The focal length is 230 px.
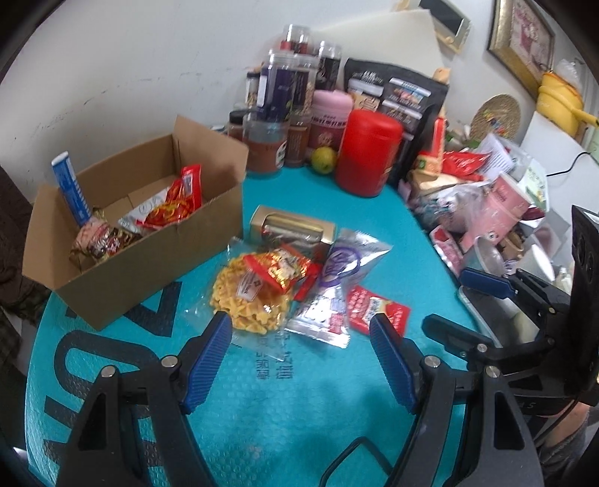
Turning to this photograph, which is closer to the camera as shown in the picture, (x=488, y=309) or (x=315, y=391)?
(x=315, y=391)

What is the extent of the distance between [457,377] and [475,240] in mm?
333

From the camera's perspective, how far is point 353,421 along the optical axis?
171mm

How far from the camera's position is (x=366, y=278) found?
0.288 meters

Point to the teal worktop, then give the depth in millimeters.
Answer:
(261, 412), 169 millimeters

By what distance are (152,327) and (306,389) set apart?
0.169 metres

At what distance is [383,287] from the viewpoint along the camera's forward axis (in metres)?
0.282

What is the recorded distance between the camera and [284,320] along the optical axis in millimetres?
229

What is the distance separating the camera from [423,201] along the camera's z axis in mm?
389

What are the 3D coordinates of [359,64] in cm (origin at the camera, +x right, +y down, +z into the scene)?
(13.4, -41.0, 36.1)

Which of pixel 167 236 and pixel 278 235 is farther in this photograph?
pixel 278 235

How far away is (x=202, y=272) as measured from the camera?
0.844ft

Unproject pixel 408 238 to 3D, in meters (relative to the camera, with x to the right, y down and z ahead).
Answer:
(0.183, -0.024, 0.351)

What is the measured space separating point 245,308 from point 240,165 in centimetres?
15.4

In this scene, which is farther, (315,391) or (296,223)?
(296,223)

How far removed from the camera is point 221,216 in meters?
0.240

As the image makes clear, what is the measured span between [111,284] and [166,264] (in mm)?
66

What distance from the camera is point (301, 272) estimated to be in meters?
0.224
